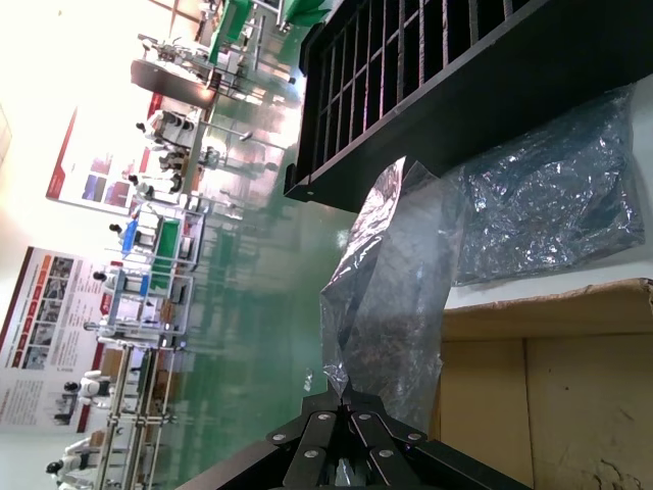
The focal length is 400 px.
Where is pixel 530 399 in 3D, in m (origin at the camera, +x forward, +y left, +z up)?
(0.395, -0.206, -0.156)

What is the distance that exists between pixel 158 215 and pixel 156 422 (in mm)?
3213

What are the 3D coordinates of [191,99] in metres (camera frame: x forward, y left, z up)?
(7.457, 2.478, 2.683)

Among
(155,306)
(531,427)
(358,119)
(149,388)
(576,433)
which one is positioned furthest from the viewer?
(155,306)

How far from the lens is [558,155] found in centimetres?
41.3

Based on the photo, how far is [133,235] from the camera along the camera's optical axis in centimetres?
642.6

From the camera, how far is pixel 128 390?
238.47 inches

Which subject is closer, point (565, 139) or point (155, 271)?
point (565, 139)

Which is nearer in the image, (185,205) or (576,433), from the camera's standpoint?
(576,433)

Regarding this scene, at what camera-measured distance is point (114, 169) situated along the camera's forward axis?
7179 millimetres

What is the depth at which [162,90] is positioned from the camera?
735.5 centimetres

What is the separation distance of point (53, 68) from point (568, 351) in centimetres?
867.2

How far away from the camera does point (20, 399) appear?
617.5cm

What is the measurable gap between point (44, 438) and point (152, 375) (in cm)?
210.5

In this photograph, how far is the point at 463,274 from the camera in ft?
1.609

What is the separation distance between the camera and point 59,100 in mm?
6873

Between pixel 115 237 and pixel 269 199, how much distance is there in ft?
13.872

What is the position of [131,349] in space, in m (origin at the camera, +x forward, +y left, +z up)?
(6.181, 2.993, -1.656)

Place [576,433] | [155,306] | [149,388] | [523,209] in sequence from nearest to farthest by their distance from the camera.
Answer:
1. [576,433]
2. [523,209]
3. [149,388]
4. [155,306]

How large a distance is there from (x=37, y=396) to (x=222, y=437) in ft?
14.074

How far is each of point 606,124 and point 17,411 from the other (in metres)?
8.106

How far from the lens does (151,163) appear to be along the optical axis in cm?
739.7

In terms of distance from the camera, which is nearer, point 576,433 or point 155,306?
point 576,433
